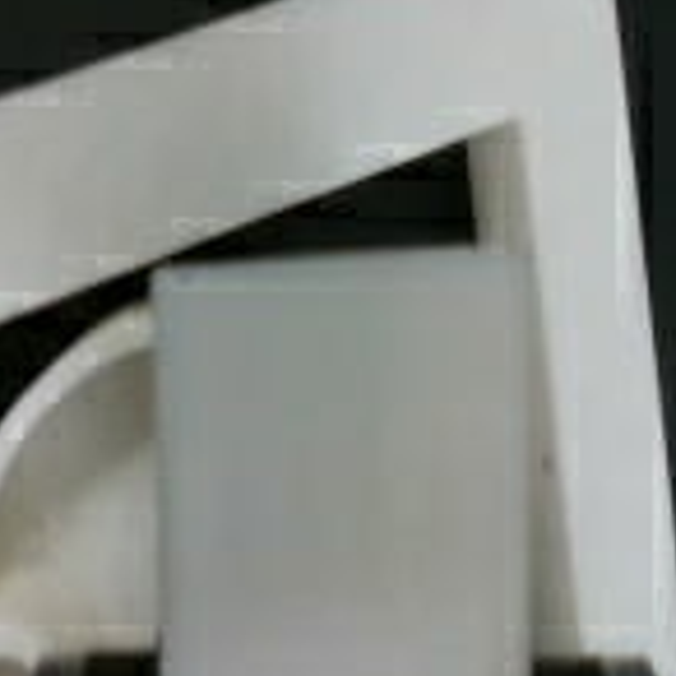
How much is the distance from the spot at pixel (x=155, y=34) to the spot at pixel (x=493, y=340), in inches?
3.8
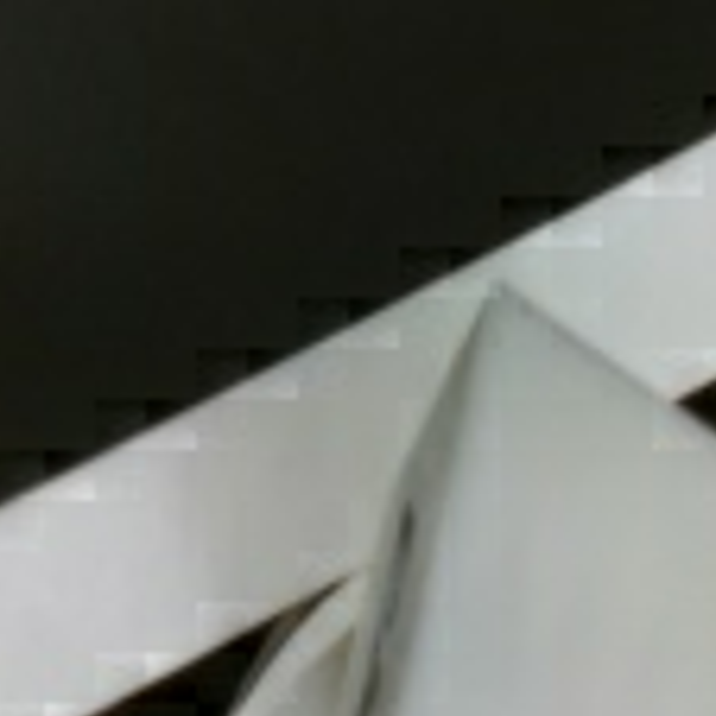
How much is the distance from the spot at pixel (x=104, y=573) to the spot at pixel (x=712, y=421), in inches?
4.2
